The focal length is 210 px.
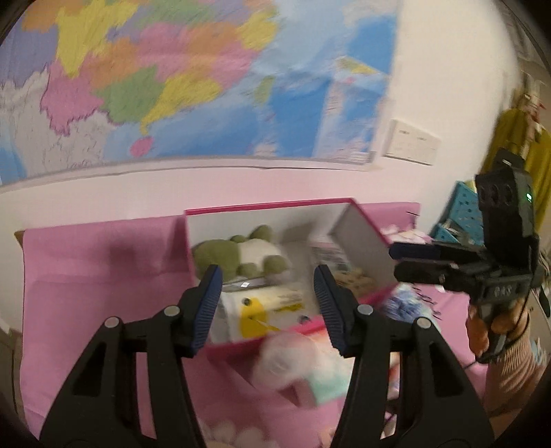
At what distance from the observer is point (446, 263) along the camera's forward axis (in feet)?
0.370

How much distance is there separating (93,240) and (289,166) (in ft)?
1.180

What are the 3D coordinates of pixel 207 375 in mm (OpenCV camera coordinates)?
(-71, 190, 192)

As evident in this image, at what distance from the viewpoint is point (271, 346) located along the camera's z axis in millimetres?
142

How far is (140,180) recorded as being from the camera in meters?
0.276

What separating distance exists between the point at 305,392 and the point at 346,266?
0.221m

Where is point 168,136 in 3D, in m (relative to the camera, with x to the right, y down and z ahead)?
(-0.135, -0.109, 0.254)

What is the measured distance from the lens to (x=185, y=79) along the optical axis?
21.3 centimetres

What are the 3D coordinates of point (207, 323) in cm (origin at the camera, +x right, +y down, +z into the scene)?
(-2.7, 4.8, 8.5)

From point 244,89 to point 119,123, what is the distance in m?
0.178

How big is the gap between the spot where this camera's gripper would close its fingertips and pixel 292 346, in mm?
72

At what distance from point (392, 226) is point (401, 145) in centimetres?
24.5

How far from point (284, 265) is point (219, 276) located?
0.175 meters

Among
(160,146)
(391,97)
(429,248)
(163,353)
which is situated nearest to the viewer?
(163,353)

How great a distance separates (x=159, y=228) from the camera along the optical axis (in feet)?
1.021

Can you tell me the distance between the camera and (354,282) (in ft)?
0.987

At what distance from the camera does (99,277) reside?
0.256 meters

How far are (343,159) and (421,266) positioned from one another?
0.290 m

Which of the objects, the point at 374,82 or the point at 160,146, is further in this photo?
the point at 374,82

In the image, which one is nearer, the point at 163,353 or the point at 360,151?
the point at 163,353

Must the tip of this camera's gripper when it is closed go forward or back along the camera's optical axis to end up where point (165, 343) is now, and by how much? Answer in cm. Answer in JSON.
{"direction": "back", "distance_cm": 7.3}

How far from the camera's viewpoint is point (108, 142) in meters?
0.222

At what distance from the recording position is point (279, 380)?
15.2 centimetres

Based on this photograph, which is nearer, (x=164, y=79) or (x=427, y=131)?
(x=164, y=79)

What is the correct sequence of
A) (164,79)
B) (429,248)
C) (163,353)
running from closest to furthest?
(163,353), (429,248), (164,79)

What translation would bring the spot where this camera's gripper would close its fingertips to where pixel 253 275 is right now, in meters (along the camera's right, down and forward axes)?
(-0.018, 0.044, 0.143)

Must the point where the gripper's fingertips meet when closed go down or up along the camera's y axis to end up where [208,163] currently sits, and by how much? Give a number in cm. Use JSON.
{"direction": "up", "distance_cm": 11.3}
